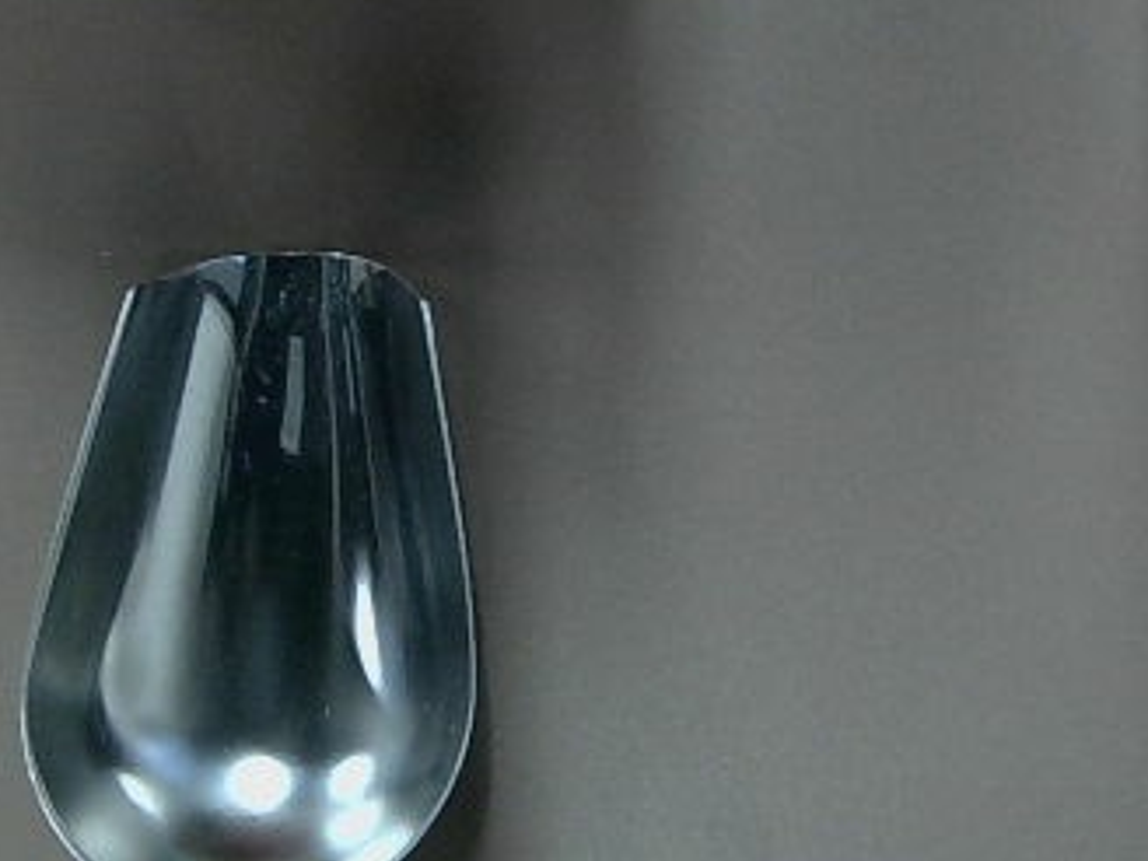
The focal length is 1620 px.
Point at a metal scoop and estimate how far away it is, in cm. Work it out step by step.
Position in the image: (257, 656)
Opposite edges: (26, 728), (470, 728)
Apparent size = 470 - 26 = 444 px
Physical size ≈ 9.6 cm
Distance = focal length · physical size / apparent size = 1620 · 9.6 / 444 = 35.0 cm
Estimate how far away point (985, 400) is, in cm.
37.1
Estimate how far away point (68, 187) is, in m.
0.389
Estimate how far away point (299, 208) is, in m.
0.384
